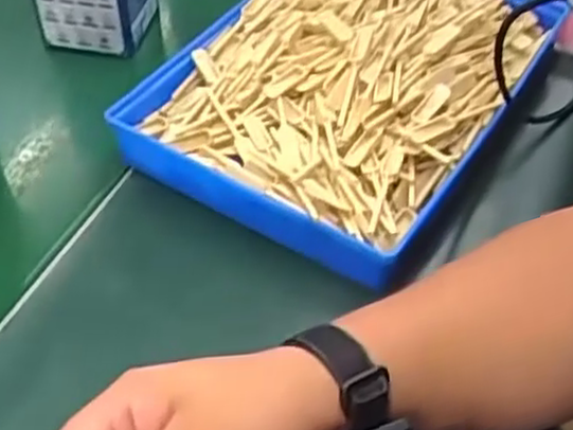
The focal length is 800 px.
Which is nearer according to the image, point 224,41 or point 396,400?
point 396,400

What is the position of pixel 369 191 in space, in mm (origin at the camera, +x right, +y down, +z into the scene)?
(53, -15, 516)

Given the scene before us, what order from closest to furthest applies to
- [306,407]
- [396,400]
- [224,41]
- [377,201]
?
[306,407], [396,400], [377,201], [224,41]

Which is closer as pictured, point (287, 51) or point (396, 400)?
point (396, 400)

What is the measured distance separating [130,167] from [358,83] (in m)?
0.17

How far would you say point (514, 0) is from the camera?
648 millimetres

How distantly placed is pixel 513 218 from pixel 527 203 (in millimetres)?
17

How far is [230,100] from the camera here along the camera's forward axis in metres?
0.58

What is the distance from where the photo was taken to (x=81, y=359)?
47.3 cm

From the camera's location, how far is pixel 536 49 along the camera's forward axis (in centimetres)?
60.6

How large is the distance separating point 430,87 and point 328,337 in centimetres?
24.7

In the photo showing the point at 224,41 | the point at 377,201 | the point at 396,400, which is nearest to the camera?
the point at 396,400

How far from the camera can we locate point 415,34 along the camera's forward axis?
0.59 metres

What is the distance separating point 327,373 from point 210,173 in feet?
0.67

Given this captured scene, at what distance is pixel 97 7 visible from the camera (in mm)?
631

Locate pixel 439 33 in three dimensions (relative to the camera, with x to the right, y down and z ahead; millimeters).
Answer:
(112, -134, 590)

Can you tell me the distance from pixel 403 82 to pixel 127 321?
249mm

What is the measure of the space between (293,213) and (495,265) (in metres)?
0.13

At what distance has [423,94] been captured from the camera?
557 millimetres

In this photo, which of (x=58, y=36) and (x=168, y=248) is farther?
(x=58, y=36)

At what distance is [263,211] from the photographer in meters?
0.52

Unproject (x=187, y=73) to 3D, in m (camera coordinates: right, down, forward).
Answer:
(-0.074, -0.106, 0.599)

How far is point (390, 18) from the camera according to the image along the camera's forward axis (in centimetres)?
60.9
